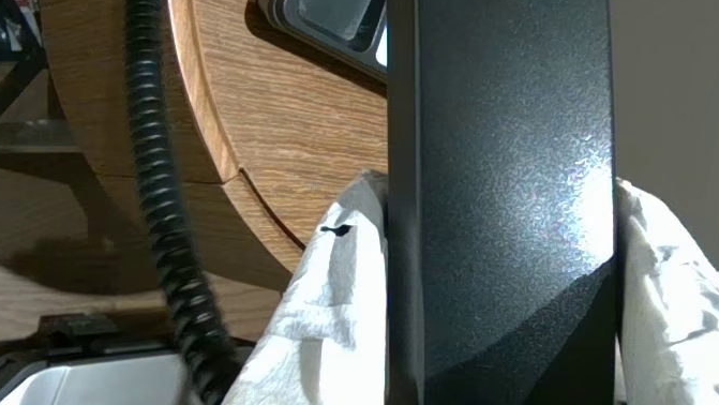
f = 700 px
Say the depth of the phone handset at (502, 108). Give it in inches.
3.7 inches.
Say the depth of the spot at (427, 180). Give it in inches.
3.7 inches.
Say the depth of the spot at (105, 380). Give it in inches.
26.7 inches.
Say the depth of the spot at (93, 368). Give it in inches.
26.4 inches.
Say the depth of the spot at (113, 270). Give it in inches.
37.4 inches.
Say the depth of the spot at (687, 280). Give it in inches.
3.1 inches.
